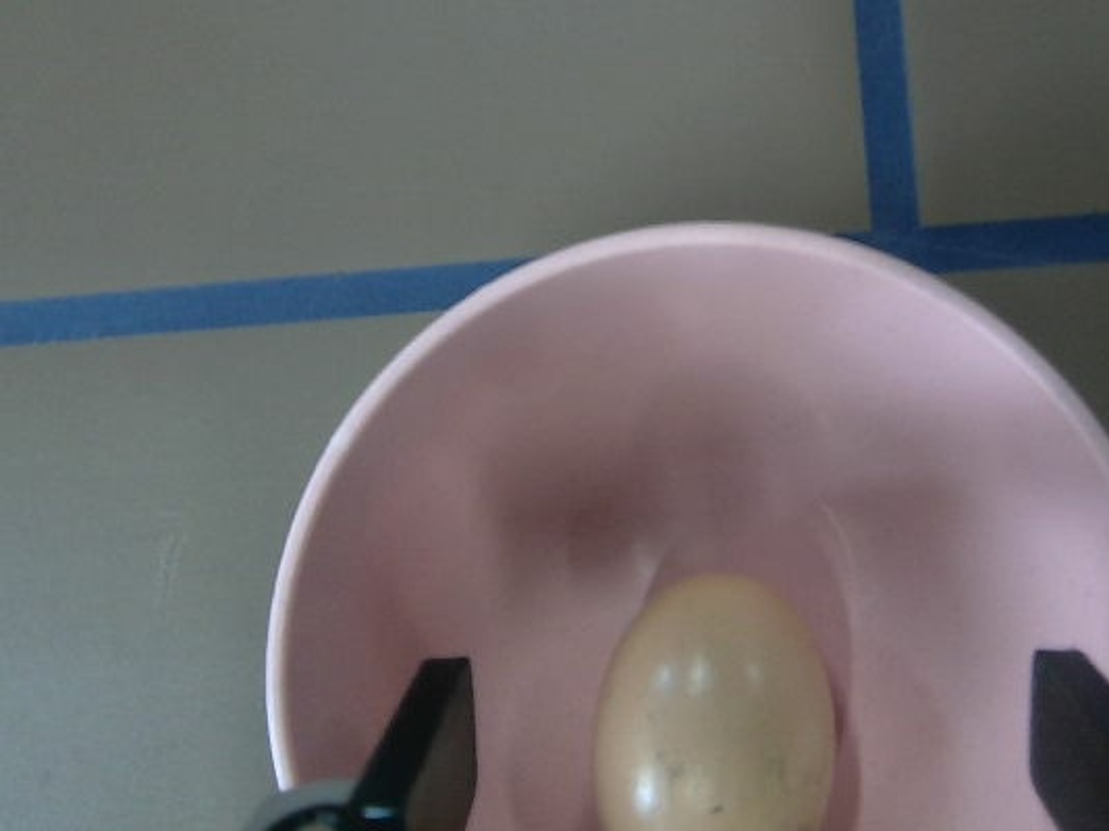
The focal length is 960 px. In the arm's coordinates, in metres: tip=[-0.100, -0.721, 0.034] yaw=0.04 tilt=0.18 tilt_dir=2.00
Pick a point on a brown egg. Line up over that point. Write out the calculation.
Brown egg: pixel (717, 717)
Spot straight below the gripper: (744, 669)
Offset right in the picture ≈ -0.004 m
Offset up in the picture ≈ -0.008 m
Picture right, in the arm's axes = (cos(yaw), sin(yaw)) = (cos(0.04), sin(0.04)) = (0.999, 0.040)
Picture up, in the arm's axes = (-sin(yaw), cos(yaw)) = (-0.040, 0.999)
Move = offset right × picture right + offset up × picture up = -0.004 × (0.999, 0.040) + (-0.008) × (-0.040, 0.999) = (-0.004, -0.008) m
Goal = tip + move = (-0.100, -0.721) + (-0.004, -0.008) = (-0.104, -0.729) m
Distance to move = √((-0.004)² + (-0.008)²) = 0.009 m
Already lined up (within 0.02 m)? 0.009 < 0.02, so yes
